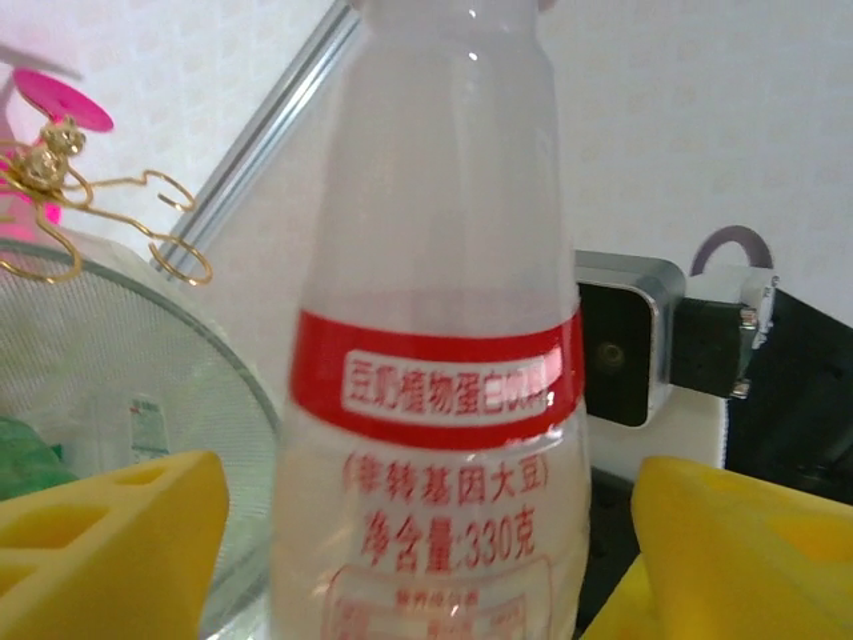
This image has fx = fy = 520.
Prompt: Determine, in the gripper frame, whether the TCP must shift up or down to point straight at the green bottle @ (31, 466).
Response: Down.

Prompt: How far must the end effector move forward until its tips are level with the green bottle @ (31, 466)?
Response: Roughly 0.148 metres.

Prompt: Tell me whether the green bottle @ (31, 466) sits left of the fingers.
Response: Yes.

